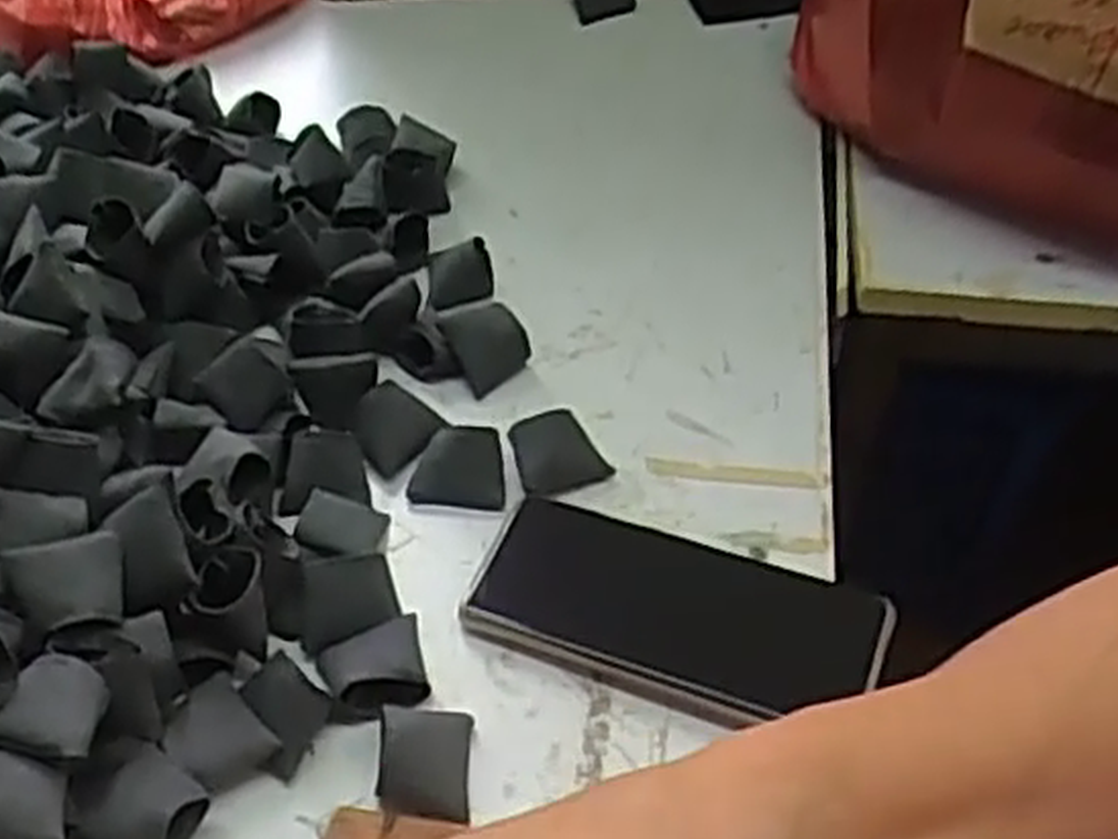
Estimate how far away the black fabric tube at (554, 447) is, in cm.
56.2
